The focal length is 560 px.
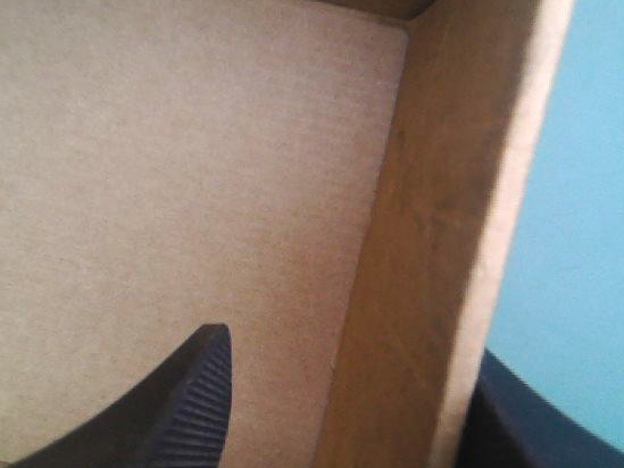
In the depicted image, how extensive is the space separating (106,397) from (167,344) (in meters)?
0.029

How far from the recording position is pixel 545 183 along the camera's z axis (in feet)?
0.606

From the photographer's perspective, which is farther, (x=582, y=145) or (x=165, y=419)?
(x=582, y=145)

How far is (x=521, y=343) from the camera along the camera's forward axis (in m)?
0.190

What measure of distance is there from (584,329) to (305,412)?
0.098 meters

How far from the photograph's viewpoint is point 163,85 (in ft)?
0.615

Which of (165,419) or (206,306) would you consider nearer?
(165,419)

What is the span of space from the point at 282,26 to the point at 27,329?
0.135 metres

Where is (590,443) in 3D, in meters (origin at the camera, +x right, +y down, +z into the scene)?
(0.038, 0.029, 0.078)

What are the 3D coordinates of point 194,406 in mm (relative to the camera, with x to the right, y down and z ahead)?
(-19, 28, 95)

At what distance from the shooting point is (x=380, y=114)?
183 millimetres

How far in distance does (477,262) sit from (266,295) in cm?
11.0

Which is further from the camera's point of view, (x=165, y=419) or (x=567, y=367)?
(x=567, y=367)

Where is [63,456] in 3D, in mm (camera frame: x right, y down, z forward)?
(-31, 28, 73)

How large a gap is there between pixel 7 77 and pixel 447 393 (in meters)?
0.177

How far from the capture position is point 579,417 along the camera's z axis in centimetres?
19.2

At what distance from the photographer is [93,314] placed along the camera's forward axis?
0.644ft

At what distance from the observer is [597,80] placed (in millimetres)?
180

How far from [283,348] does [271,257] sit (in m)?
0.031

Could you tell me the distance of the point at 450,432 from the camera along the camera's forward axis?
0.309ft

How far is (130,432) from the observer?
0.079m
